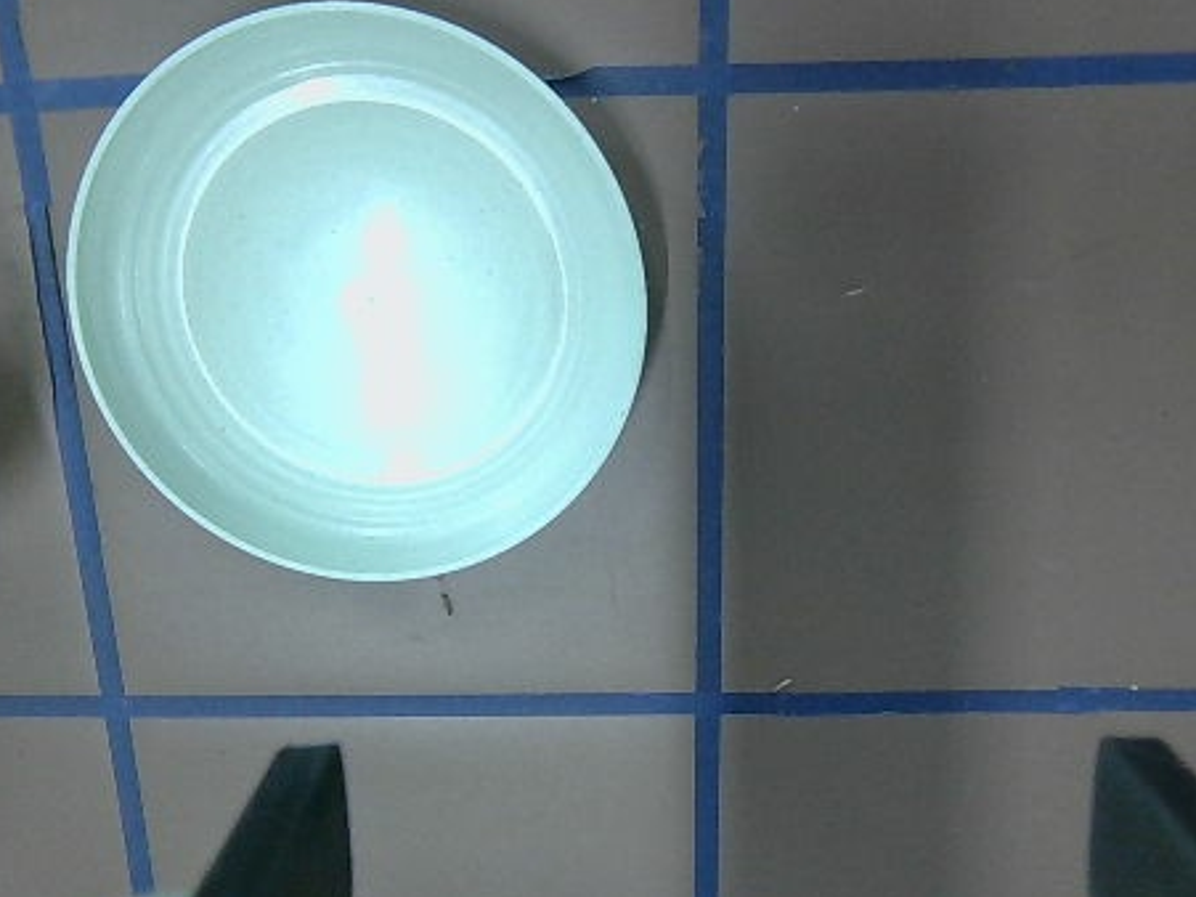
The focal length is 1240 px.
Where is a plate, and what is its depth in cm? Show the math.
Location: (356, 295)
Opposite edges: (67, 291), (645, 291)
Apparent size = 645 - 67 = 578 px
Actual size: about 19.6 cm
Distance = focal length * actual size / apparent size = 1240 * 19.6 / 578 = 42.0 cm
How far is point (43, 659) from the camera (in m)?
0.493
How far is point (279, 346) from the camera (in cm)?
44.3
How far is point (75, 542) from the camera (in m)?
0.476
